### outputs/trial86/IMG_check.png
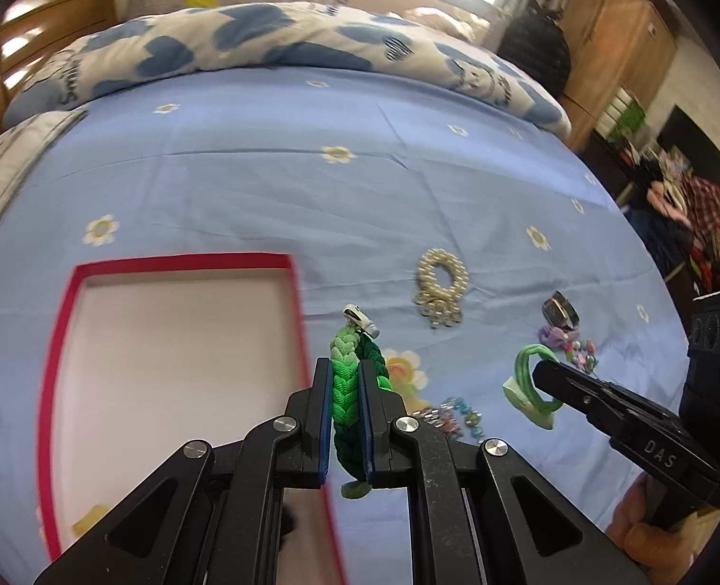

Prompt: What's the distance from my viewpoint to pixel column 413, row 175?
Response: roughly 15.4 inches

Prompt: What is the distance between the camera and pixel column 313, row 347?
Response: roughly 8.9 inches

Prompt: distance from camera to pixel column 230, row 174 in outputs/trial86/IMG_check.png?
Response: roughly 12.2 inches

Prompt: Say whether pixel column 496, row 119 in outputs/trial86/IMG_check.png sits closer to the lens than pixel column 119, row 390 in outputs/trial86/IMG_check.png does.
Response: nope

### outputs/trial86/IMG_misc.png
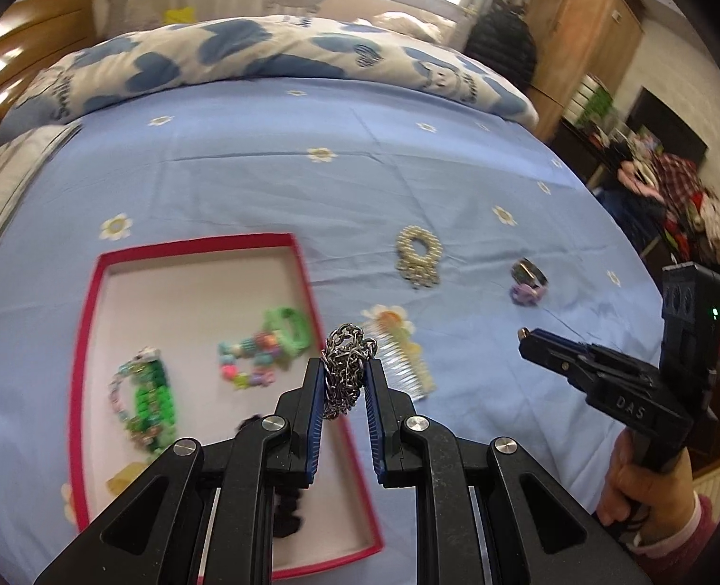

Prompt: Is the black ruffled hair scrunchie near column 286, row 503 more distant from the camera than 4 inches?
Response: yep

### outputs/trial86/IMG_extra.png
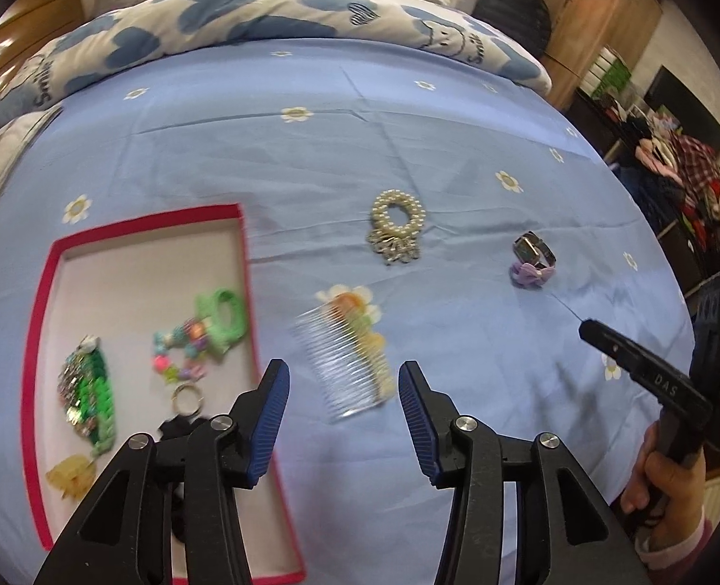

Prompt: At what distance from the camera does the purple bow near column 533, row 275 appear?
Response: roughly 10.9 inches

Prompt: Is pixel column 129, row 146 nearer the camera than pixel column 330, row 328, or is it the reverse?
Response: pixel column 330, row 328

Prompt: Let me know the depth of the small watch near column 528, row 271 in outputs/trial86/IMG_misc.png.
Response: roughly 14.4 inches

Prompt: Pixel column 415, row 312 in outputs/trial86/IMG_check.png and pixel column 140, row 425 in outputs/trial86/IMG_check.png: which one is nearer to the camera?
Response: pixel column 140, row 425 in outputs/trial86/IMG_check.png

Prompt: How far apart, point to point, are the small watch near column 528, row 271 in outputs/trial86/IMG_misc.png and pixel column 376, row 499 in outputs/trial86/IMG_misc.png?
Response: roughly 13.5 inches

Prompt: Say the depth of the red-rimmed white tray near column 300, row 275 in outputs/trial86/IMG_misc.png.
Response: roughly 10.6 inches

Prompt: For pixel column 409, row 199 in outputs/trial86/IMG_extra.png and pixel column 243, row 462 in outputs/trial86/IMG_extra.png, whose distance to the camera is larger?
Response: pixel column 409, row 199 in outputs/trial86/IMG_extra.png

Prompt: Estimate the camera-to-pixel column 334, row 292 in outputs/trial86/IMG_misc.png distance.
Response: roughly 11.4 inches

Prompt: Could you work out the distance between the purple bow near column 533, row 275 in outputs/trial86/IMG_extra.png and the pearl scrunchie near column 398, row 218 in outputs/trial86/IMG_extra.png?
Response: roughly 6.3 inches

